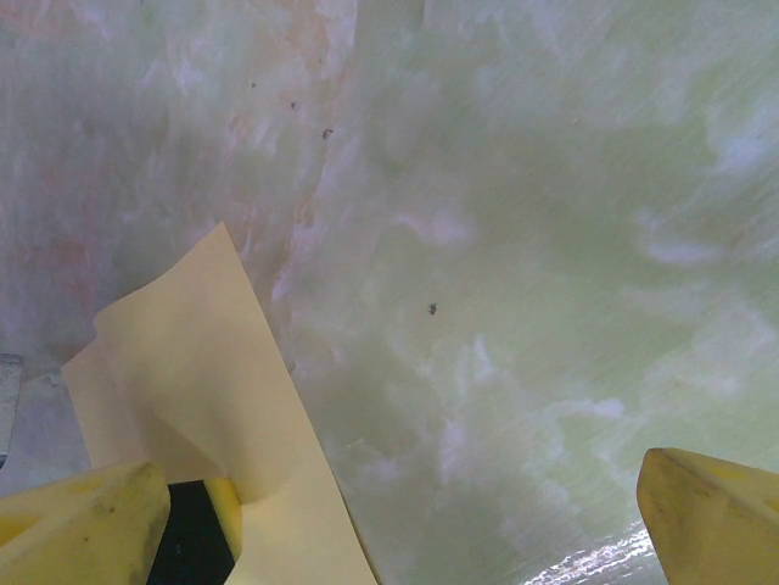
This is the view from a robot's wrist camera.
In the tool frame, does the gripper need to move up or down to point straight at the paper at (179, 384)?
down
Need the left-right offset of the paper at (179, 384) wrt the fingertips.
10.8 cm to the left
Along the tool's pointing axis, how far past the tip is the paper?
12.5 cm
